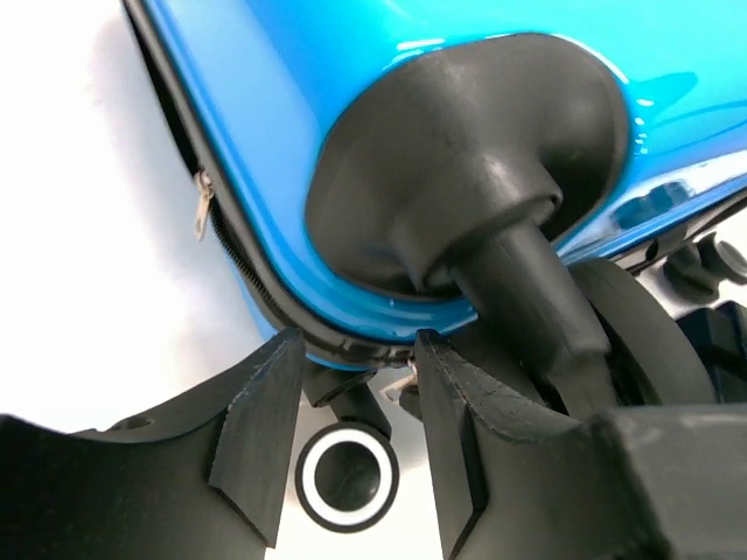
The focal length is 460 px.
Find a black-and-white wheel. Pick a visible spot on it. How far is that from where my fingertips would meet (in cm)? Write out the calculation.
Where the fingertips would meet: pixel (358, 336), depth ≈ 14.9 cm
Black-and-white wheel: pixel (346, 469), depth ≈ 26.1 cm
Forward = object depth - fingertip depth = 26.1 - 14.9 = 11.2 cm
Right of the fingertips ≈ -1.2 cm
Down from the fingertips ≈ 8.9 cm
Distance = sqrt(forward^2 + right^2 + down^2) = sqrt(11.2^2 + (-1.2)^2 + 8.9^2) = 14.4 cm
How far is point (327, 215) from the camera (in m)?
0.15
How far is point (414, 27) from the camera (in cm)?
12.7
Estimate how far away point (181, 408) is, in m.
0.08
